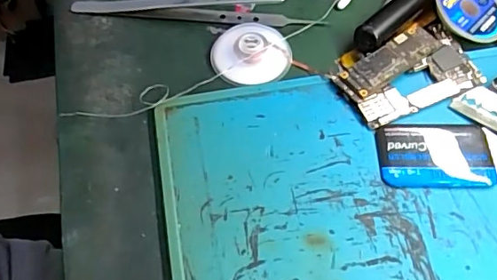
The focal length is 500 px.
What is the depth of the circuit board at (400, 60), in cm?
27.4
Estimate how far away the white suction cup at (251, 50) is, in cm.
28.5
